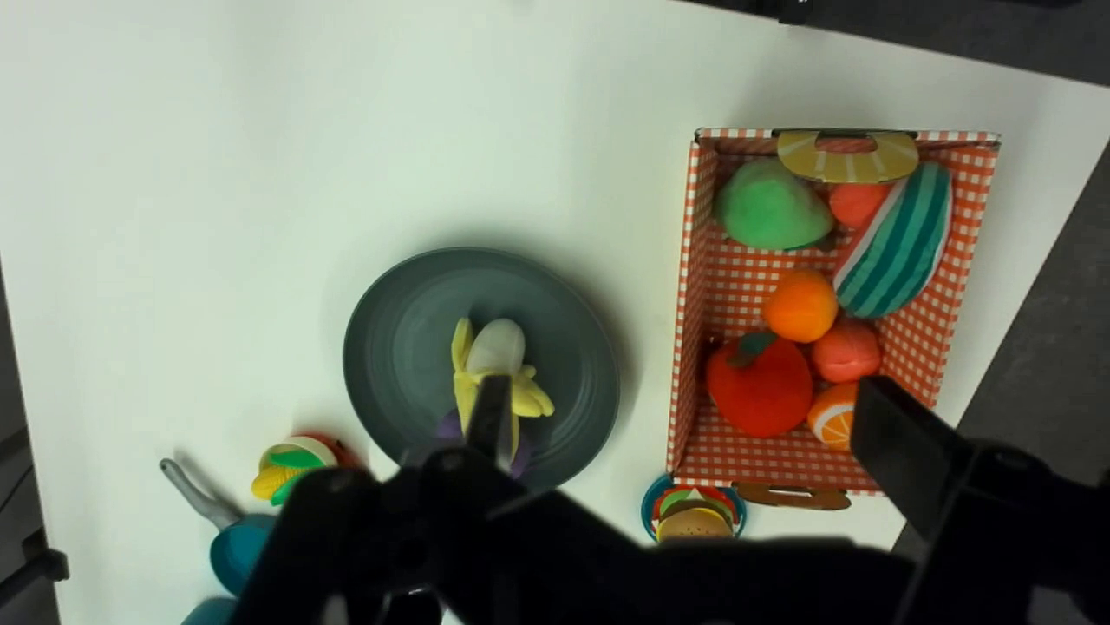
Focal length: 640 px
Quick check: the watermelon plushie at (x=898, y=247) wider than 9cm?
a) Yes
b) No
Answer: b) No
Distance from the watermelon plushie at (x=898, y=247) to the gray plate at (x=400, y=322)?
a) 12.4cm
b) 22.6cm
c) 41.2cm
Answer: c) 41.2cm
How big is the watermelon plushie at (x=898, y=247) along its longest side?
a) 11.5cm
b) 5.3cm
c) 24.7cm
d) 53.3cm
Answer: a) 11.5cm
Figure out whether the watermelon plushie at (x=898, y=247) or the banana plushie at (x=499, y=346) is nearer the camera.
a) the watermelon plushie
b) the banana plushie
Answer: a) the watermelon plushie
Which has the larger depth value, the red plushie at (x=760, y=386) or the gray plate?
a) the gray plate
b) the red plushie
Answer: a) the gray plate
